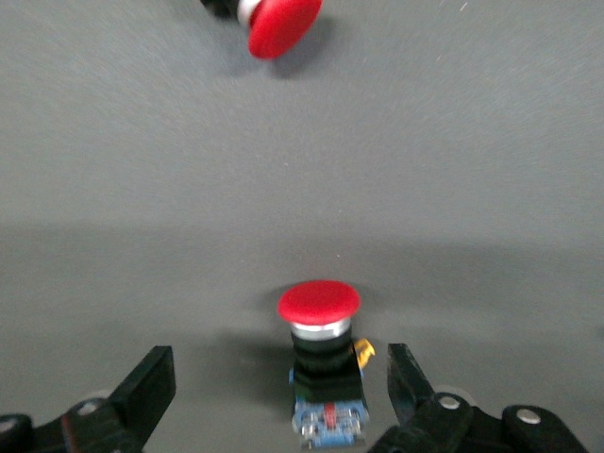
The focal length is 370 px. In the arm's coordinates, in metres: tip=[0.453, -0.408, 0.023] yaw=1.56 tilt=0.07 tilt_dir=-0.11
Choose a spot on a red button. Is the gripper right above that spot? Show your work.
Red button: at (320, 351)
Spot straight below the gripper: (285, 342)
Offset right in the picture ≈ 0.018 m
Offset up in the picture ≈ 0.004 m
Picture right, in the arm's axes = (cos(yaw), sin(yaw)) = (cos(1.56), sin(1.56)) = (0.011, 1.000)
Picture up, in the arm's axes = (-sin(yaw), cos(yaw)) = (-1.000, 0.011)
Move = offset right · picture right + offset up · picture up = 0.018 · (0.011, 1.000) + 0.004 · (-1.000, 0.011) = (-0.004, 0.018) m
Goal = tip + move = (0.453, -0.408) + (-0.004, 0.018) = (0.449, -0.390) m
Distance to move = √((-0.004)² + 0.018²) = 0.018 m
Lined up (within 0.02 m)? 0.018 < 0.02, so yes
